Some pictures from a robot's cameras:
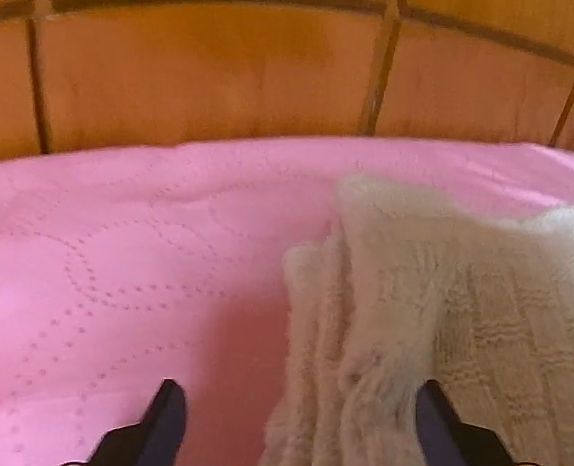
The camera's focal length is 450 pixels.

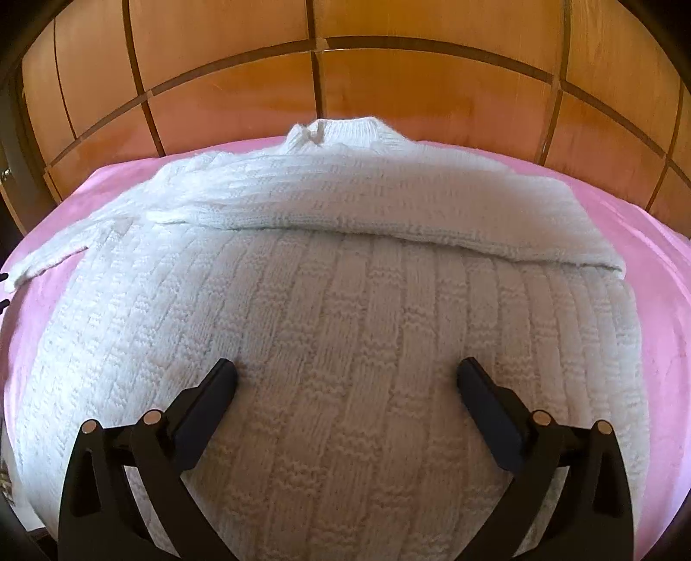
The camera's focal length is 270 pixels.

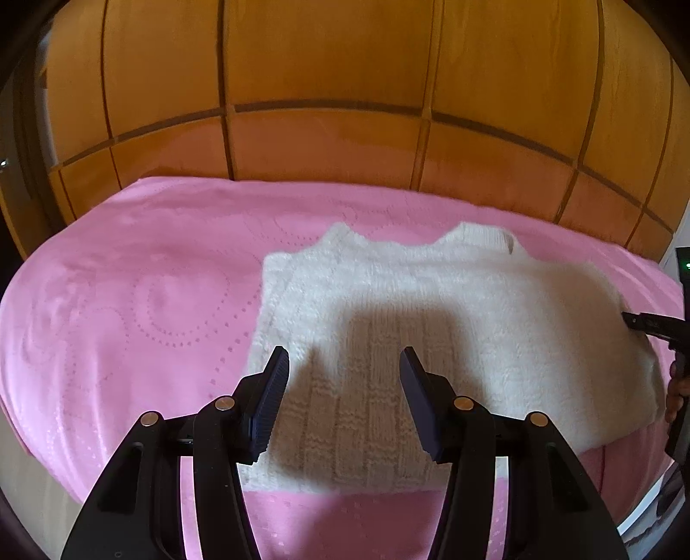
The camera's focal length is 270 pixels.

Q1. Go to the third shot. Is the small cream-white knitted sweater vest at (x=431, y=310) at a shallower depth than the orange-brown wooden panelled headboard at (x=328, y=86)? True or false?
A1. True.

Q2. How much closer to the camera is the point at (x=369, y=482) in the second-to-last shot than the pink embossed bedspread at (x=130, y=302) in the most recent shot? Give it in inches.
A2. 6.0 in.

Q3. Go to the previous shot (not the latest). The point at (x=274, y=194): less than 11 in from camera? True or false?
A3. True.

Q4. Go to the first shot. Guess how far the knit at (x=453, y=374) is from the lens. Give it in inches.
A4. 5.6 in.

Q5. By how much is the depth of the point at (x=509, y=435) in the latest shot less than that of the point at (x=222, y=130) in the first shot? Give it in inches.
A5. 17.1 in.

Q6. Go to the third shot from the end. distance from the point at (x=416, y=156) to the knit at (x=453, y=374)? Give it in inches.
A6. 15.6 in.

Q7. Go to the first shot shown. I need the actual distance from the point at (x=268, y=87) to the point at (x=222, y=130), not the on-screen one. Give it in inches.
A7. 2.8 in.

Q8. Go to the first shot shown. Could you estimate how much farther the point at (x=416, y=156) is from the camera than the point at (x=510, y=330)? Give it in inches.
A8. 13.6 in.

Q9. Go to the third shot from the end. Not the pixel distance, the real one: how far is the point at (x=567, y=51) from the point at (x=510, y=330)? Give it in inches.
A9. 22.8 in.

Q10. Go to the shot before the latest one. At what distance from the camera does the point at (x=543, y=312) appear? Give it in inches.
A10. 4.3 in.

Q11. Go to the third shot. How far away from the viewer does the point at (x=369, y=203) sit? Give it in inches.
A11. 16.7 in.

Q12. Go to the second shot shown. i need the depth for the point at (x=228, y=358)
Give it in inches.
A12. 4.2 in.

